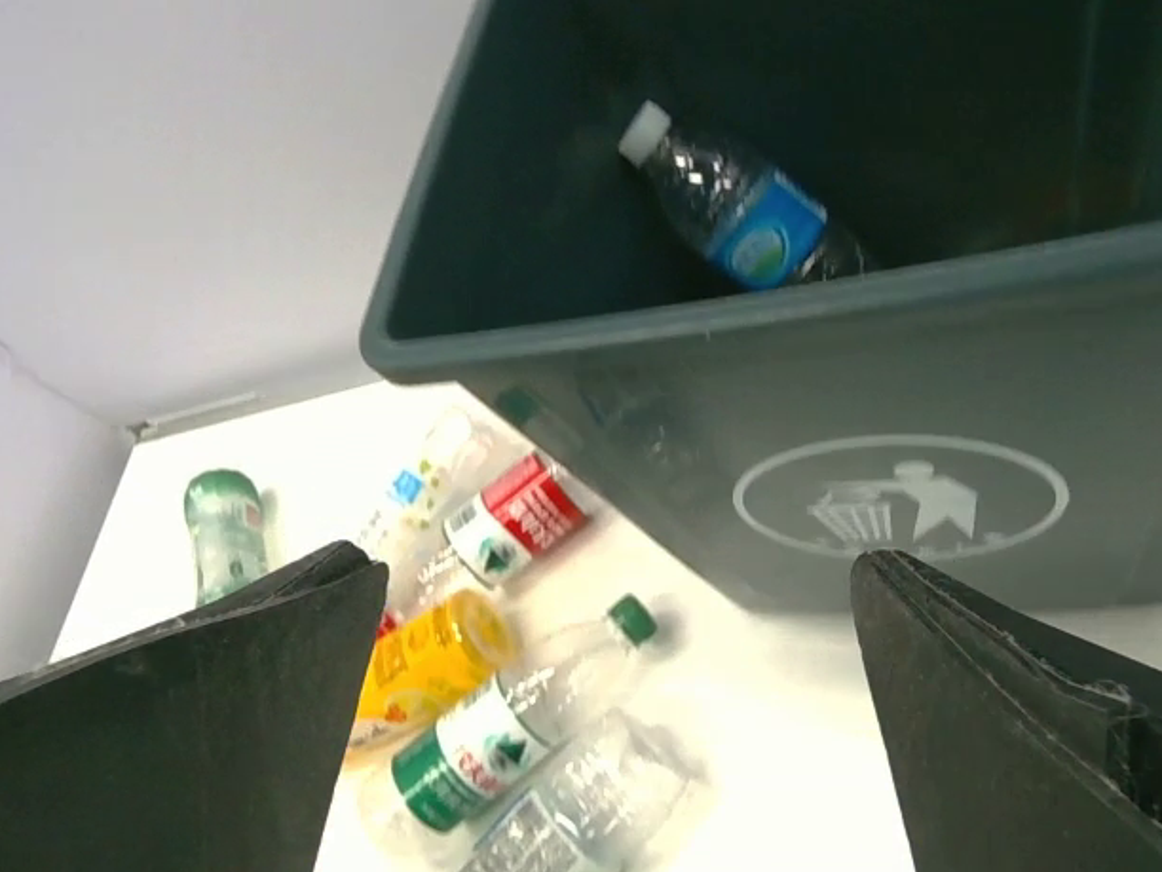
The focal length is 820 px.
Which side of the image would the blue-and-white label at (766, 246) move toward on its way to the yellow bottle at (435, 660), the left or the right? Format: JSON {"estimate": "left"}
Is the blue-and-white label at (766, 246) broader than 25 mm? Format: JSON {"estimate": true}
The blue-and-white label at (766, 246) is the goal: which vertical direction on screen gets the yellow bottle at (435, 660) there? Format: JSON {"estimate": "up"}
